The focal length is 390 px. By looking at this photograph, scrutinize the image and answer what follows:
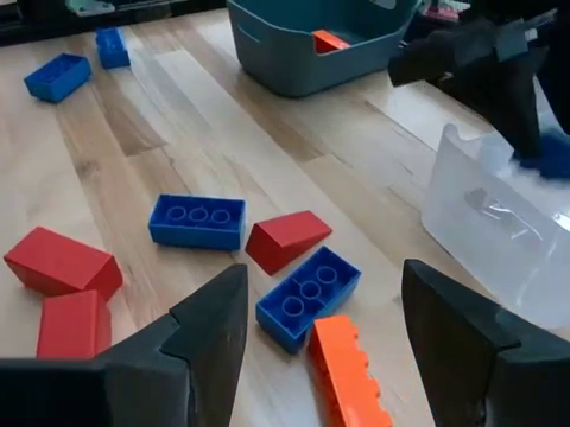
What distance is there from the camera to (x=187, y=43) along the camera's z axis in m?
0.511

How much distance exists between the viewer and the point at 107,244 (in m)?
0.279

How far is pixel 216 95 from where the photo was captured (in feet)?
1.401

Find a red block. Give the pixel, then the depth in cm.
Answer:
(287,239), 26.6 cm

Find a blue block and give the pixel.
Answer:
[309, 291]

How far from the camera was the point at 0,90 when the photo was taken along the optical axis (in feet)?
1.348

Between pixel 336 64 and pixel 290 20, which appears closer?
pixel 336 64

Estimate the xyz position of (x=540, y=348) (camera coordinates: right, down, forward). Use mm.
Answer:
(41, 22, 62)

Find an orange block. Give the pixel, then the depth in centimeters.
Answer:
[339,374], 19.4 centimeters

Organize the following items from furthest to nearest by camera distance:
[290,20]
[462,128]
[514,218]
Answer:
[290,20] > [462,128] > [514,218]

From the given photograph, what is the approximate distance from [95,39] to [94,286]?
364 millimetres

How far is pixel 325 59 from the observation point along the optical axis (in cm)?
40.0

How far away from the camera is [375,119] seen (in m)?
0.412

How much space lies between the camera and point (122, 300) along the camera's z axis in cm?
24.9

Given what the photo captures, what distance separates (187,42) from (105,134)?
21.7 cm

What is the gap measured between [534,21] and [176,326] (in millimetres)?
266

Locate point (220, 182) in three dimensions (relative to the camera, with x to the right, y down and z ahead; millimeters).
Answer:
(-56, -27, 332)

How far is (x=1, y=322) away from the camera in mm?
234

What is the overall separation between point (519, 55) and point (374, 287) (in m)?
0.166

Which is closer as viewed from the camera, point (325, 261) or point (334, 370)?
point (334, 370)
